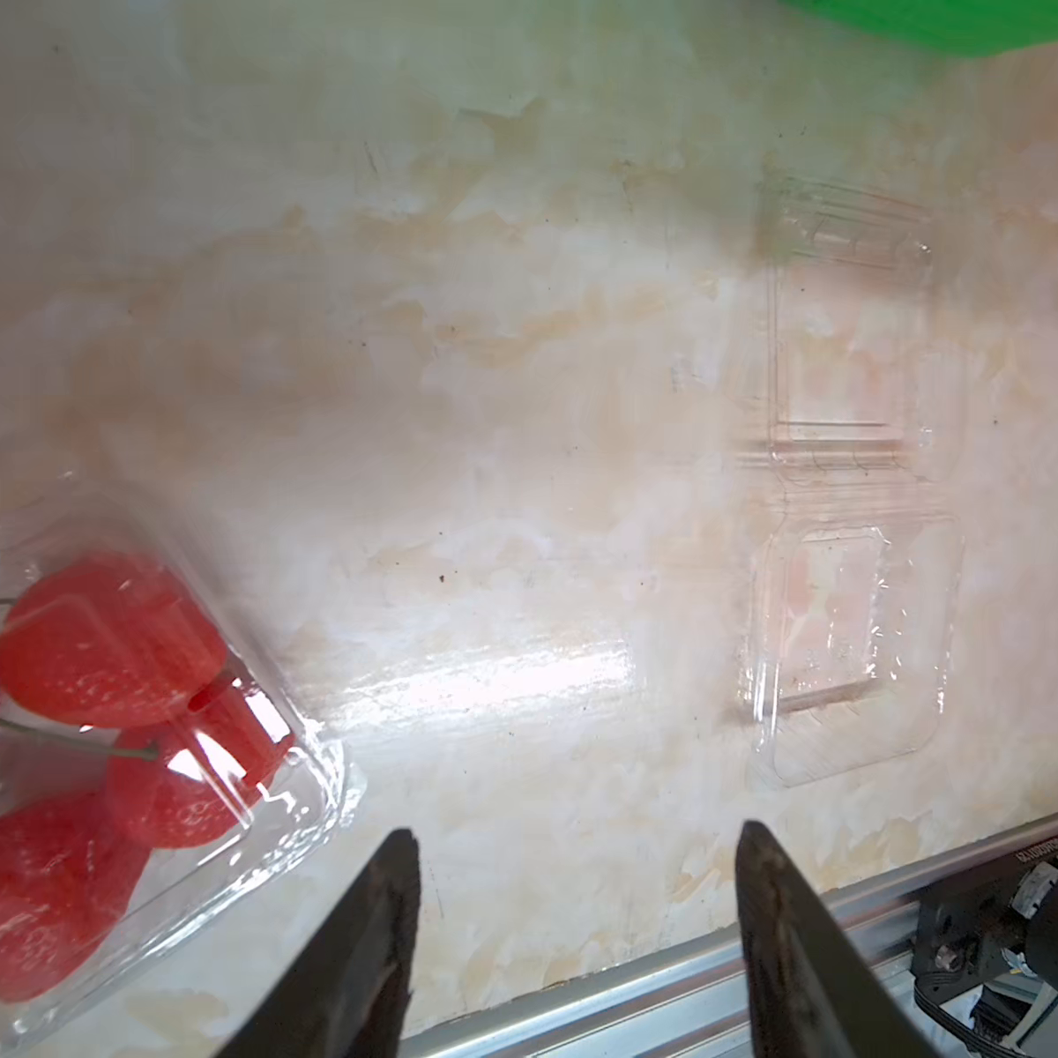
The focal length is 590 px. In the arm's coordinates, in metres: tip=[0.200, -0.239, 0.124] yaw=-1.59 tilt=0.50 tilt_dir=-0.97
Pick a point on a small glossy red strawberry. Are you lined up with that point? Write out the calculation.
Small glossy red strawberry: at (176, 809)
Spot straight below the gripper: (431, 623)
Offset right in the picture ≈ -0.068 m
Offset up in the picture ≈ -0.021 m
Picture right, in the arm's axes = (cos(yaw), sin(yaw)) = (cos(-1.59), sin(-1.59)) = (-0.019, -1.000)
Picture up, in the arm's axes = (-sin(yaw), cos(yaw)) = (1.000, -0.019)
Move = offset right × picture right + offset up × picture up = -0.068 × (-0.019, -1.000) + (-0.021) × (1.000, -0.019) = (-0.020, 0.068) m
Target = tip + move = (0.200, -0.239) + (-0.020, 0.068) = (0.180, -0.171) m
Distance to move = √((-0.020)² + 0.068²) = 0.071 m
Lined up (within 0.02 m)? 0.071 ≥ 0.02, so no
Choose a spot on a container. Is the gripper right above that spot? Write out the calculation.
Container: at (858, 563)
Spot straight below the gripper: (431, 623)
Offset right in the picture ≈ 0.192 m
Offset up in the picture ≈ -0.001 m
Picture right, in the arm's axes = (cos(yaw), sin(yaw)) = (cos(-1.59), sin(-1.59)) = (-0.019, -1.000)
Picture up, in the arm's axes = (-sin(yaw), cos(yaw)) = (1.000, -0.019)
Move = offset right × picture right + offset up × picture up = 0.192 × (-0.019, -1.000) + (-0.001) × (1.000, -0.019) = (-0.005, -0.192) m
Target = tip + move = (0.200, -0.239) + (-0.005, -0.192) = (0.195, -0.431) m
Distance to move = √((-0.005)² + (-0.192)²) = 0.192 m
Lined up (within 0.02 m)? 0.192 ≥ 0.02, so no
